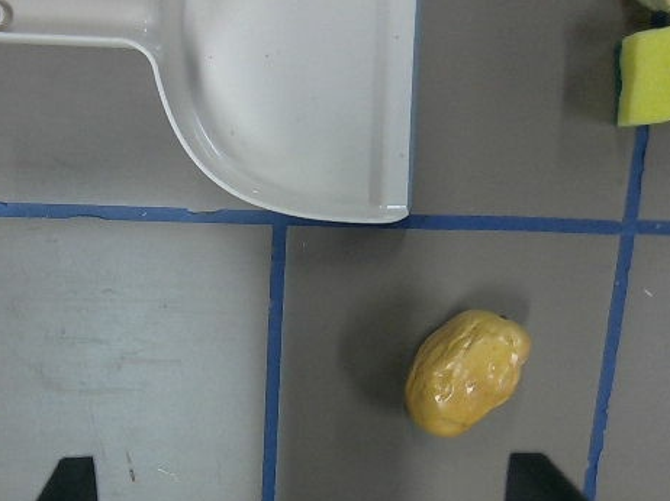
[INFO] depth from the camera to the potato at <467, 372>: 44.2 cm
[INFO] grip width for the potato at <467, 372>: 6.4 cm
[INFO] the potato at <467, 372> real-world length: 9.5 cm
